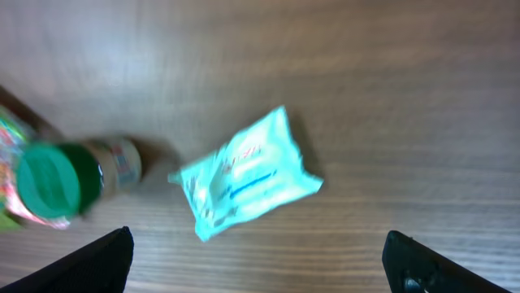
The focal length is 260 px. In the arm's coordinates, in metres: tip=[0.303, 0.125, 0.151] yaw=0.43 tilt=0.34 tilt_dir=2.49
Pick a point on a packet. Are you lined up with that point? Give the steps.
Packet: pixel (249, 177)
Spot straight below the gripper: (284, 164)
Error right in the picture ~ -0.031 m
Error up in the picture ~ -0.012 m
Picture right, in the arm's axes = (cos(yaw), sin(yaw)) = (cos(0.43), sin(0.43)) = (0.909, 0.417)
Picture up, in the arm's axes = (-sin(yaw), cos(yaw)) = (-0.417, 0.909)
Move = error right * picture right + error up * picture up = -0.031 * (0.909, 0.417) + (-0.012) * (-0.417, 0.909) = (-0.023, -0.024) m
Goal = tip + move = (0.303, 0.125) + (-0.023, -0.024) = (0.280, 0.101) m
Distance to move = sqrt((-0.023)**2 + (-0.024)**2) = 0.033 m
Lined up (within 0.02 m)? 0.033 >= 0.02, so no
